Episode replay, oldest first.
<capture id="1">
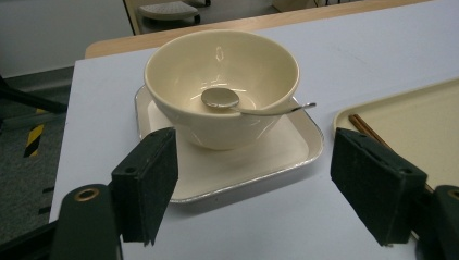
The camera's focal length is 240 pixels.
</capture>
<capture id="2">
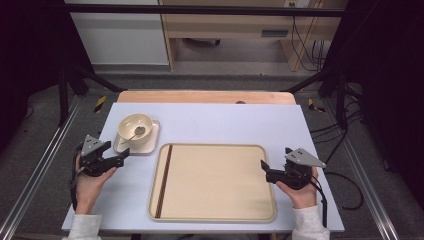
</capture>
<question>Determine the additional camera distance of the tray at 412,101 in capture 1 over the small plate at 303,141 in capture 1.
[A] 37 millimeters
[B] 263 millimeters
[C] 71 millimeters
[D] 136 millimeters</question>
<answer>A</answer>
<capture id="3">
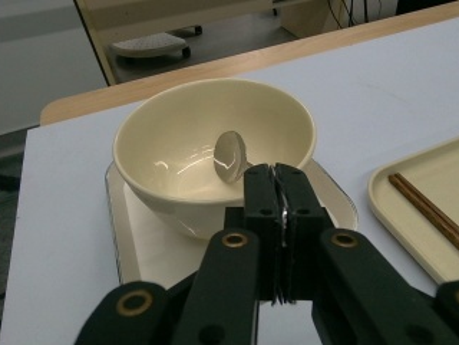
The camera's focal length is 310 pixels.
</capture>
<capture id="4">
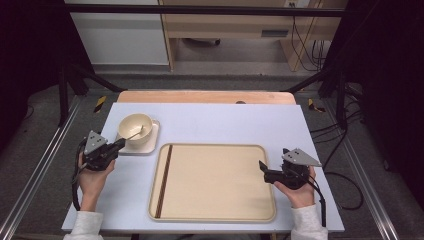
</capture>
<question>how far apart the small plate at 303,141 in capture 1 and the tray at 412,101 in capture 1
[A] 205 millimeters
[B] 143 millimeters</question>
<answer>B</answer>
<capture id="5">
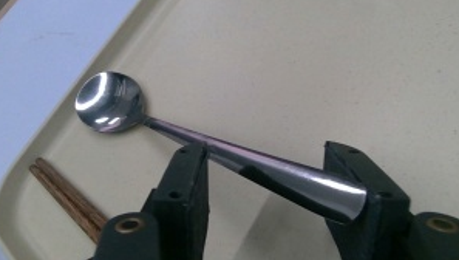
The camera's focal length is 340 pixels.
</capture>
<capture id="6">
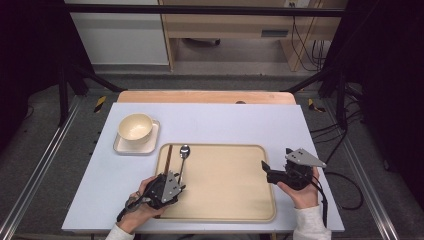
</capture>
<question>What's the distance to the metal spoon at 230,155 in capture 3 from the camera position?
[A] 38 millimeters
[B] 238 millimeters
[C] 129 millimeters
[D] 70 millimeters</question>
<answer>B</answer>
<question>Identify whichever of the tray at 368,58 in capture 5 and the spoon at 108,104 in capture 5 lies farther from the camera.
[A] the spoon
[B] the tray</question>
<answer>A</answer>
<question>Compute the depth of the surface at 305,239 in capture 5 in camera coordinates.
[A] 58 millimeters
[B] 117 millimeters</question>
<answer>B</answer>
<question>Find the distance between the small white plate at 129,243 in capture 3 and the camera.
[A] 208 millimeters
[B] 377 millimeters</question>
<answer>A</answer>
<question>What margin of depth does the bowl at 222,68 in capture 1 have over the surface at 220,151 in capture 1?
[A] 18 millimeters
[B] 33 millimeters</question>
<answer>B</answer>
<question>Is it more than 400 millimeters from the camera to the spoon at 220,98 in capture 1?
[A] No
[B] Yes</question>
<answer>A</answer>
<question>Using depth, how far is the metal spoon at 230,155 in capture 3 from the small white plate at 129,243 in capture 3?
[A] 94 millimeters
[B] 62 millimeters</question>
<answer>A</answer>
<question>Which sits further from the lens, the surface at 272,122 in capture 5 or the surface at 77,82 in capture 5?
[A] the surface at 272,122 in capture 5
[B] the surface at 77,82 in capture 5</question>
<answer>B</answer>
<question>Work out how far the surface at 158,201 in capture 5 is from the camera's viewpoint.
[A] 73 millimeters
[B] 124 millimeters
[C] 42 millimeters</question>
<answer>A</answer>
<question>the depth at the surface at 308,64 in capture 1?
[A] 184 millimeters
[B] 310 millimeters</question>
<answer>B</answer>
